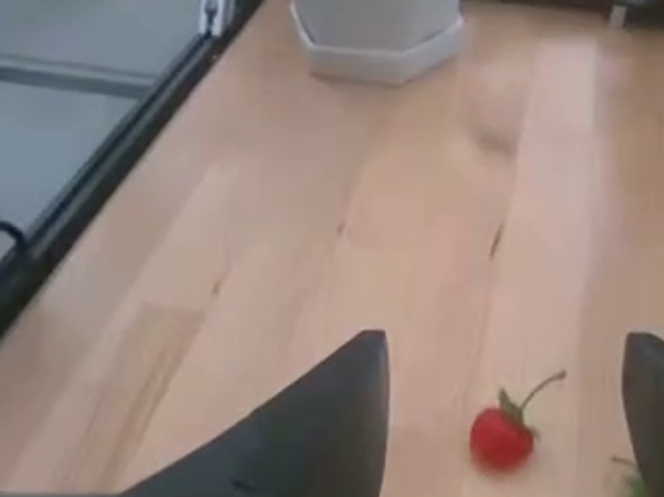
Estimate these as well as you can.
Give the along-axis distance from the fingertip plane to the strawberry at pixel <502, 440>. roughly 0.141 m
Tell me the sideways offset of the strawberry at pixel <502, 440> relative to the end effector. 0.017 m to the right
In the gripper frame, how far must I translate up or down so I'm aligned with the strawberry at pixel <502, 440>? 0.111 m down
